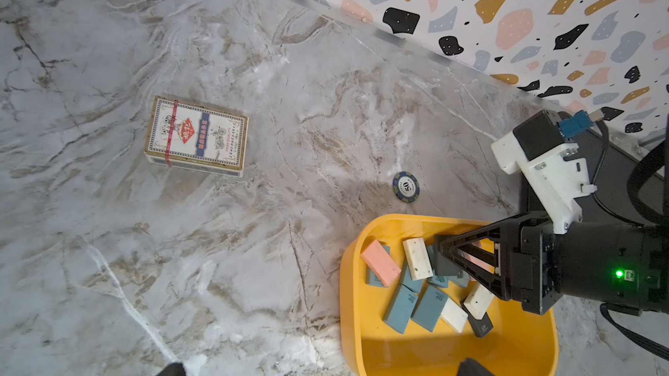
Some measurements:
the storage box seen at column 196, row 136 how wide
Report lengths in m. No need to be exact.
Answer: 0.06 meters.
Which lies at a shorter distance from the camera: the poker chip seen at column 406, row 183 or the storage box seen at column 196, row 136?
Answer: The storage box.
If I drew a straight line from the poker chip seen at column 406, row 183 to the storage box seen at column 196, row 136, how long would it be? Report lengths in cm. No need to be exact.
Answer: 25 centimeters.
